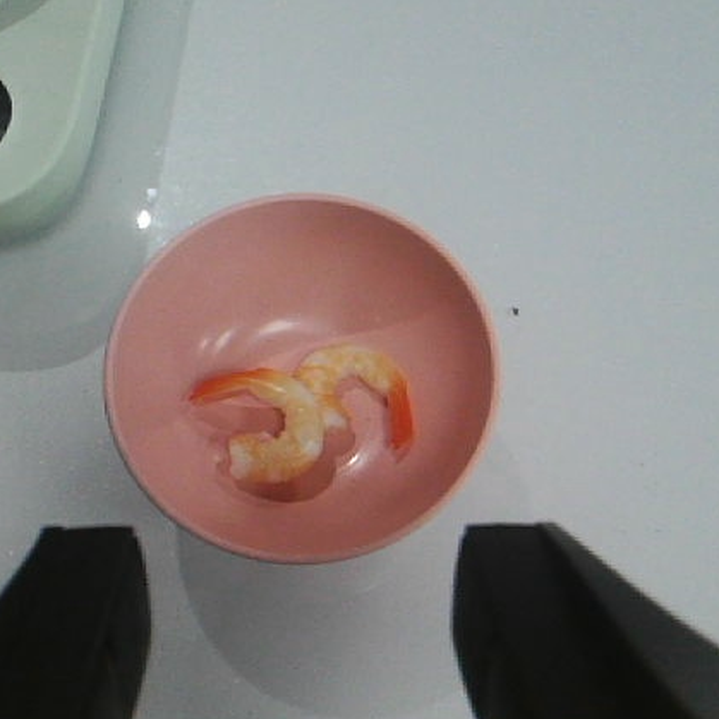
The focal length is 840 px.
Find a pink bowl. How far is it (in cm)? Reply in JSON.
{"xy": [283, 277], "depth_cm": 34.1}
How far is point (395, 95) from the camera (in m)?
0.403
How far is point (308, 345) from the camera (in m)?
0.347
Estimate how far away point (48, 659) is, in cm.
8.5
